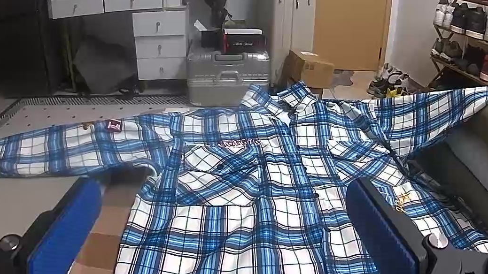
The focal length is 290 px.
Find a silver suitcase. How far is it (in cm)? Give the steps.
Location: (218, 78)
Edge pixels: (187, 73), (269, 73)
Span in the image = 269 − 187 = 82 px
True span ≈ 46.2 cm
Depth = focal length × true span ÷ span in the image = 290 × 46.2 ÷ 82 = 163.4 cm
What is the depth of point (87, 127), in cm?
49.6
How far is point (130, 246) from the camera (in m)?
0.33
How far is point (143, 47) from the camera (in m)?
1.77
